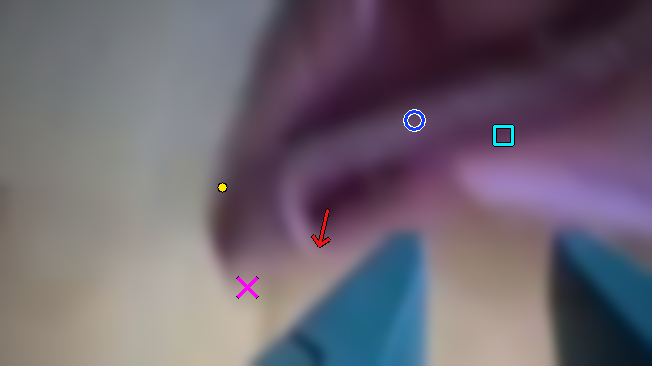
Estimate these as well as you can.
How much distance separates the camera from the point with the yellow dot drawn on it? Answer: 9.0 inches.
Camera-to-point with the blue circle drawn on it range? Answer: 8.3 inches.
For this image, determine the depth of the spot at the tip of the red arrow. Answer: 8.6 inches.
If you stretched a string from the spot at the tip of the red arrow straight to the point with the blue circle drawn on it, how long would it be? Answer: 1.6 inches.
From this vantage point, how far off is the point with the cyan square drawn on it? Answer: 8.4 inches.
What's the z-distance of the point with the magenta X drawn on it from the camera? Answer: 8.9 inches.
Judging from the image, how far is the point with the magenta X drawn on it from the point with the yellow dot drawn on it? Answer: 1.1 inches.
